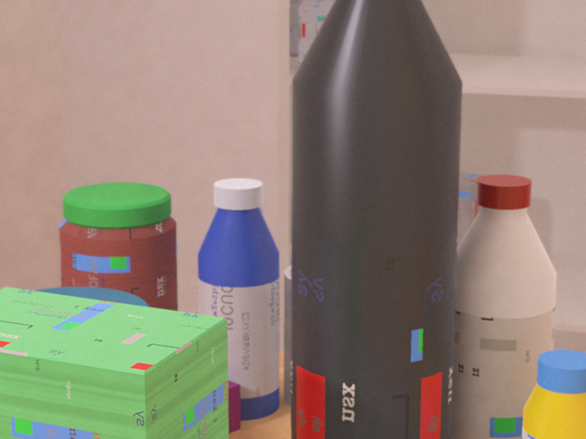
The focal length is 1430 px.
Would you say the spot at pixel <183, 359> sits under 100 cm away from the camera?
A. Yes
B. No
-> A.
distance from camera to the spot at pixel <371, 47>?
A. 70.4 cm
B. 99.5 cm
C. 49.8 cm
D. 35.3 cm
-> A.
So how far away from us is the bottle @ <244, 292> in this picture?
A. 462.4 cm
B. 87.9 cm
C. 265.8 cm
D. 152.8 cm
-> B.
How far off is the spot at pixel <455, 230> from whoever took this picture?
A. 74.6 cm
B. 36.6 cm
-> A.
